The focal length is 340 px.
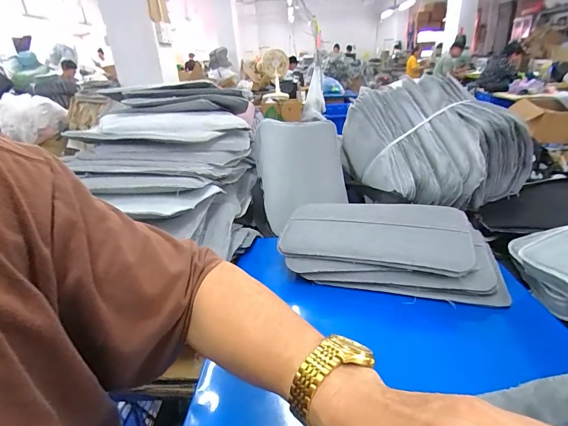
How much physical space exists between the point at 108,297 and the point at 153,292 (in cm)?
3.3

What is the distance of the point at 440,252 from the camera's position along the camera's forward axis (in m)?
0.57

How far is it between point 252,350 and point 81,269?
0.14 m

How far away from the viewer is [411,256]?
57.2cm

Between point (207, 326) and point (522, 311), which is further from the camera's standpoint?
point (522, 311)

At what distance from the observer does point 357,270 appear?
24.28 inches

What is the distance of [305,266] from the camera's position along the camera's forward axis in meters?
0.64

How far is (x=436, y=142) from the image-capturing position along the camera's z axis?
794mm

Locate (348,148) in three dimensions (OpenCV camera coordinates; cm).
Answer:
(19.5, -19.4, 101.5)

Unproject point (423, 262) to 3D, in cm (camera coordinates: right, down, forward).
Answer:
(23.8, 8.5, 56.6)

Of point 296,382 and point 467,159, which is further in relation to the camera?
point 467,159

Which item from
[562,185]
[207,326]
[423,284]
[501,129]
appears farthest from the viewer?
[562,185]

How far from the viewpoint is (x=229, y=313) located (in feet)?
0.99

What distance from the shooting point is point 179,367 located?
603mm

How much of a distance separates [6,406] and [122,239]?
122 millimetres

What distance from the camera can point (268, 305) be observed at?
1.001ft

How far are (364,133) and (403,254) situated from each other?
464 millimetres

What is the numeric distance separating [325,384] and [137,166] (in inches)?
26.19

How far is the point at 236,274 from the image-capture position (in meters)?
0.35

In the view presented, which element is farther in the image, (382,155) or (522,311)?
(382,155)

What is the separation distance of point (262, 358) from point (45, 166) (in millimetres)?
208

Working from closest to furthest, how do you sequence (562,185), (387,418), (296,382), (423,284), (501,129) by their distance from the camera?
(387,418)
(296,382)
(423,284)
(501,129)
(562,185)

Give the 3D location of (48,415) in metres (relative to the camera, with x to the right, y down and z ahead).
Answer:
(-0.156, 0.134, 0.235)
